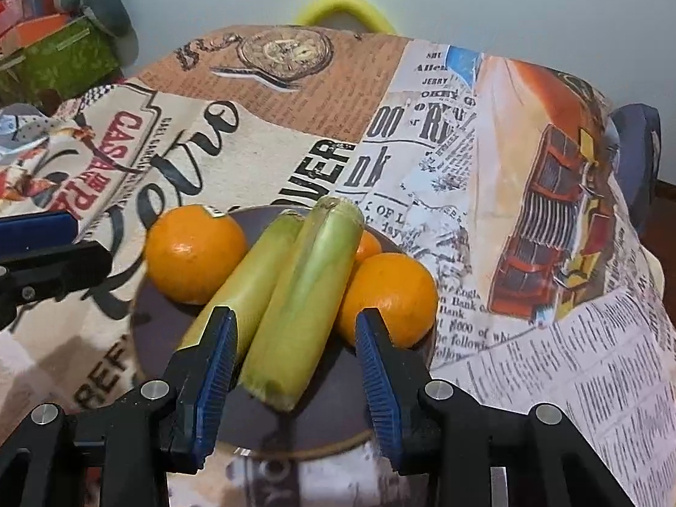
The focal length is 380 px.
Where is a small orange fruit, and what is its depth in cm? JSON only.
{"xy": [194, 246], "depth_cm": 22.0}
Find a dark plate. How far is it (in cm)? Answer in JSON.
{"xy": [329, 419], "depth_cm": 18.3}
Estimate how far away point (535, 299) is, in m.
0.227
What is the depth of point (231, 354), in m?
0.106
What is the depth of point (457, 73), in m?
0.405
